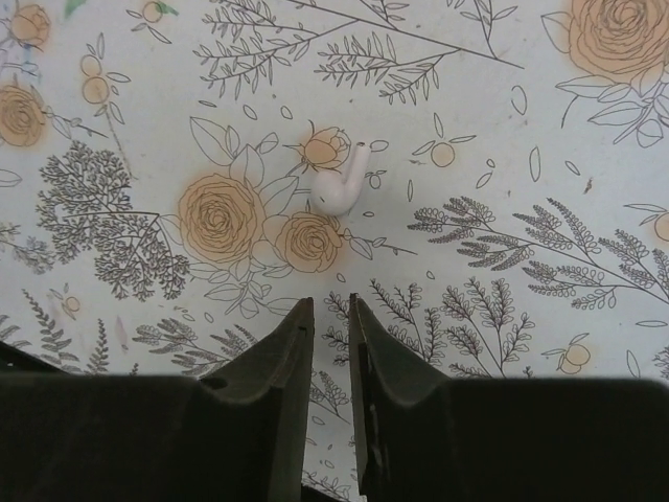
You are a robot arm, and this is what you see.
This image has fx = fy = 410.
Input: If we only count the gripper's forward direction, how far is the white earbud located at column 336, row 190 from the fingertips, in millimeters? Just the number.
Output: 47
